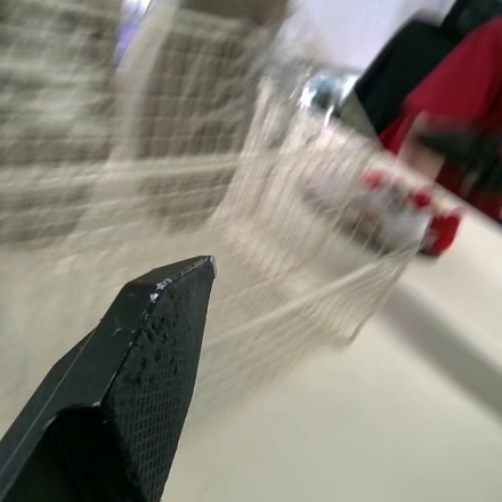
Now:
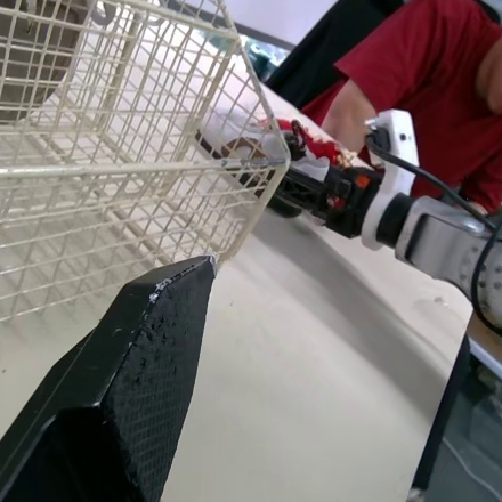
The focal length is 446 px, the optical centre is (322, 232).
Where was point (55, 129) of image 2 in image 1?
[220, 223]
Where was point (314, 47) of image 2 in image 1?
[380, 73]
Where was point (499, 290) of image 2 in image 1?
out of view
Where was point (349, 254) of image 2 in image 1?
[450, 291]
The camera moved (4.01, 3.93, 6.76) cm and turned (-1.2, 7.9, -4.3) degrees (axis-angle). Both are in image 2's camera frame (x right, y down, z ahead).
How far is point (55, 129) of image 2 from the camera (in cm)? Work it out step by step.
Match in image 1: (220, 223)
Lens distortion: too large to triangulate
Depth by eye ≈ 28.8 cm
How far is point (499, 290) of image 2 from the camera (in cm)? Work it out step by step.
Match in image 1: out of view, so can't triangulate
Depth by eye ≈ 31.8 cm
